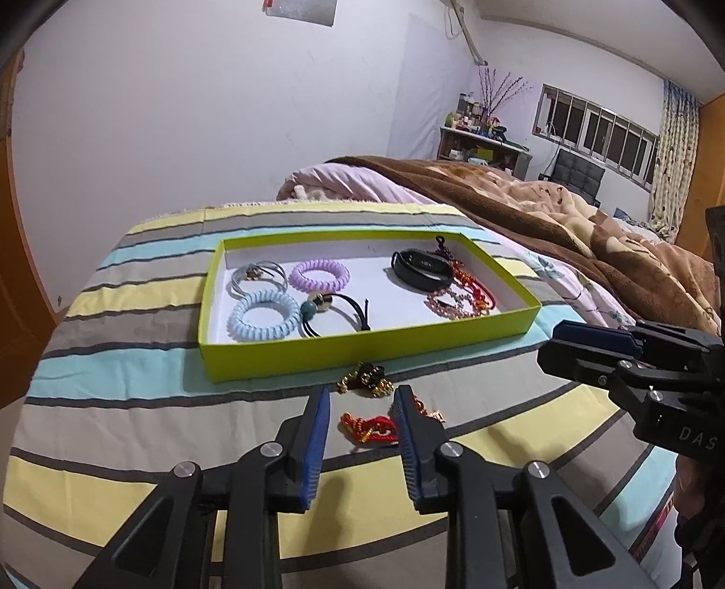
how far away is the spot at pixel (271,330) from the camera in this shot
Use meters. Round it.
0.20 m.
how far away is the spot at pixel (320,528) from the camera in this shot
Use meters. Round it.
0.11 m.
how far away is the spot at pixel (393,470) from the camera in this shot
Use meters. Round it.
0.14 m.
